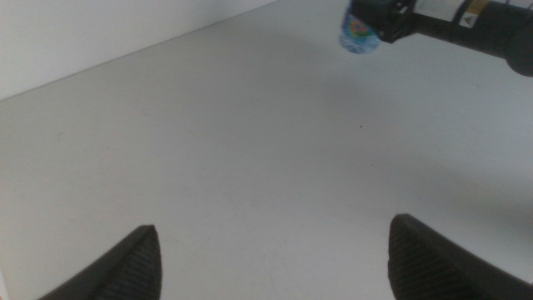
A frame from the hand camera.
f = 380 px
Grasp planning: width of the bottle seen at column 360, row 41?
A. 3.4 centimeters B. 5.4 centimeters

B. 5.4 centimeters

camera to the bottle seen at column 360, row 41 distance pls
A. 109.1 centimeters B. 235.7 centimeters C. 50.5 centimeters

C. 50.5 centimeters

